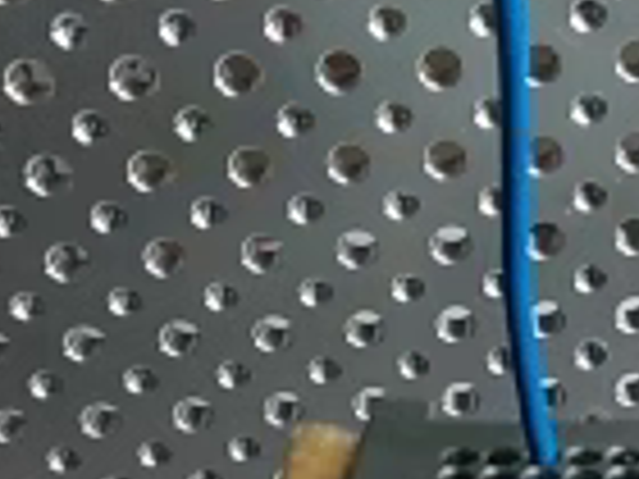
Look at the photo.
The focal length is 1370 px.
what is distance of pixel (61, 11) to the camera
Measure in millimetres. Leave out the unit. 276
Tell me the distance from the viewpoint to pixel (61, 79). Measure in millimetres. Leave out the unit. 282
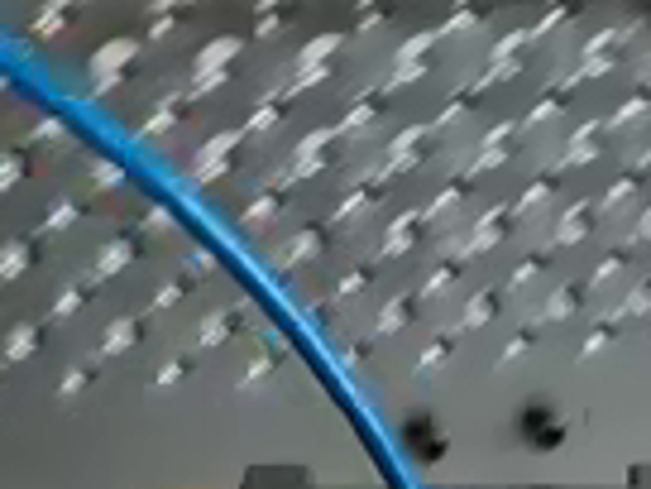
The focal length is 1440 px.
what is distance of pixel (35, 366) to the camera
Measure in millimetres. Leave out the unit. 310
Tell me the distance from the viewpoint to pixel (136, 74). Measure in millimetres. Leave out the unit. 285
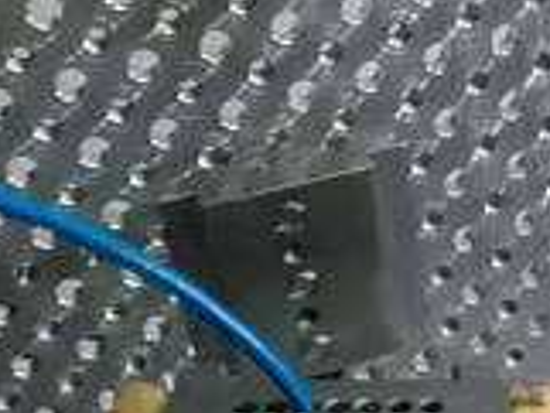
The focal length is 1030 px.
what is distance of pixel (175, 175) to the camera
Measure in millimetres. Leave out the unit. 296
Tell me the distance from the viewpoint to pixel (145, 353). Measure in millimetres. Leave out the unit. 316
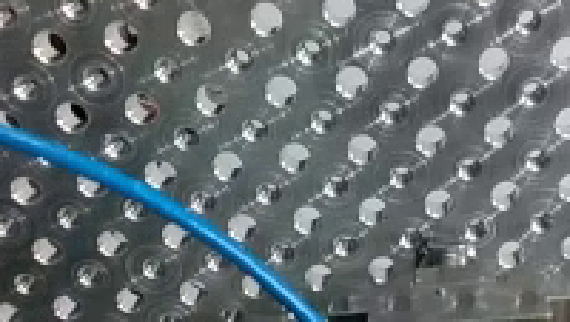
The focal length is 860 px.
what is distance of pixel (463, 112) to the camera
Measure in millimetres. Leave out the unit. 244
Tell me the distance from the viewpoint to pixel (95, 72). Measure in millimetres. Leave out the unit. 255
